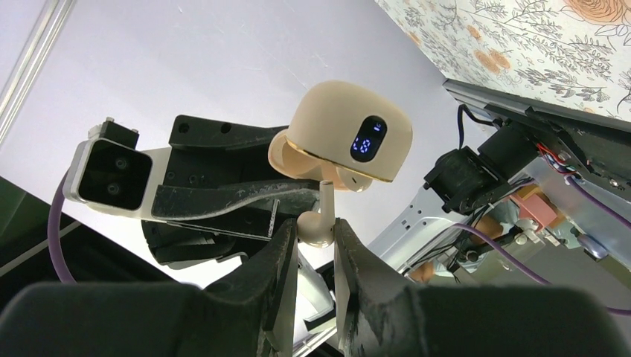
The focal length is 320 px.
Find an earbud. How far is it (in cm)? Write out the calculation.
Position in the image: (316, 224)
Endpoints: (300, 214), (334, 214)
Apparent size = 334 − 300 = 34 px
True size ≈ 1.5 cm
Distance from the camera = focal length × true size / apparent size = 320 × 1.5 / 34 = 14.1 cm
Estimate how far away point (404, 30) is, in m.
0.58
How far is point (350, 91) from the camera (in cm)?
12.2
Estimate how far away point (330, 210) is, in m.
0.14
